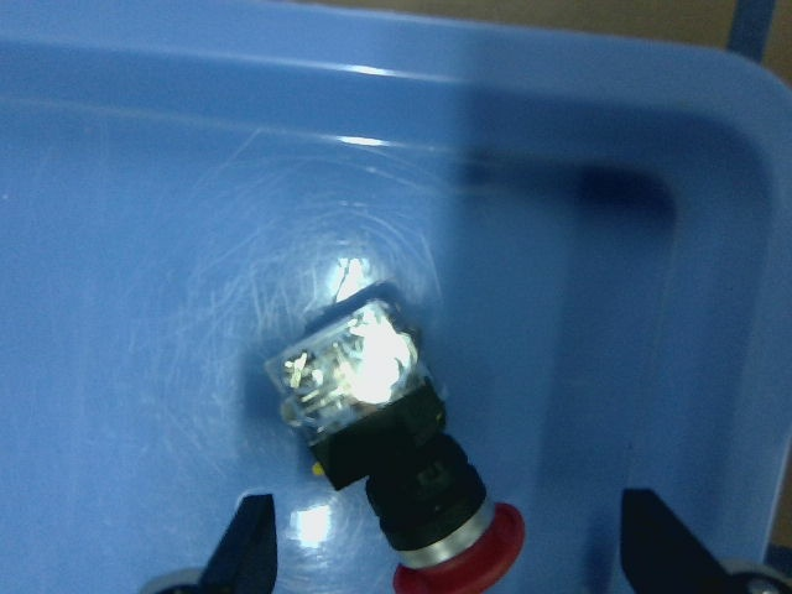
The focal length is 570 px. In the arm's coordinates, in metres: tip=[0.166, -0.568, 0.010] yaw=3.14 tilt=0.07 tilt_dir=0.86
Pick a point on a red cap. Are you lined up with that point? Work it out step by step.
Red cap: at (479, 566)
Going straight down, the gripper lands at: (443, 504)
Offset right in the picture ≈ 0.008 m
Offset up in the picture ≈ -0.007 m
Picture right, in the arm's axes = (cos(yaw), sin(yaw)) = (cos(3.14), sin(3.14)) = (-1.000, 0.002)
Picture up, in the arm's axes = (-sin(yaw), cos(yaw)) = (-0.002, -1.000)
Move = offset right × picture right + offset up × picture up = 0.008 × (-1.000, 0.002) + (-0.007) × (-0.002, -1.000) = (-0.008, 0.007) m
New position = tip + move = (0.166, -0.568) + (-0.008, 0.007) = (0.158, -0.561) m
Length of the move = √((-0.008)² + 0.007²) = 0.011 m
Lined up (within 0.02 m)? 0.011 < 0.02, so yes
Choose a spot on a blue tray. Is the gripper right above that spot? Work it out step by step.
Blue tray: at (571, 201)
Going straight down, the gripper lands at: (443, 504)
Offset right in the picture ≈ 0.036 m
Offset up in the picture ≈ 0.084 m
Picture right, in the arm's axes = (cos(yaw), sin(yaw)) = (cos(3.14), sin(3.14)) = (-1.000, 0.002)
Picture up, in the arm's axes = (-sin(yaw), cos(yaw)) = (-0.002, -1.000)
Move = offset right × picture right + offset up × picture up = 0.036 × (-1.000, 0.002) + 0.084 × (-0.002, -1.000) = (-0.036, -0.084) m
New position = tip + move = (0.166, -0.568) + (-0.036, -0.084) = (0.130, -0.652) m
Length of the move = √((-0.036)² + (-0.084)²) = 0.091 m
Lined up (within 0.02 m)? 0.091 ≥ 0.02, so no
